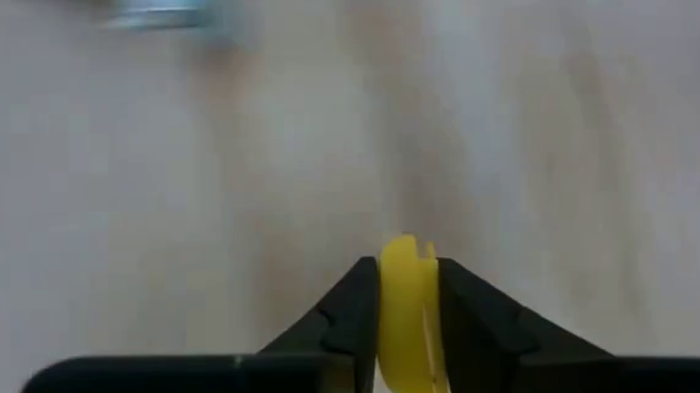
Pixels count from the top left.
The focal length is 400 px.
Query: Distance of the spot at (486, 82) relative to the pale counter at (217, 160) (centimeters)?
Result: about 8.6 cm
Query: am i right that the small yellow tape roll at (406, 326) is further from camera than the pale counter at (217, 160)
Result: no
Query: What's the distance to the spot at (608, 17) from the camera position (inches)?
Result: about 5.1 in
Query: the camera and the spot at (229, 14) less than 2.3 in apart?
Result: no
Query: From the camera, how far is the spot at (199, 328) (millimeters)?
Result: about 113 mm
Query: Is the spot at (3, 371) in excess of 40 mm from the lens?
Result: yes
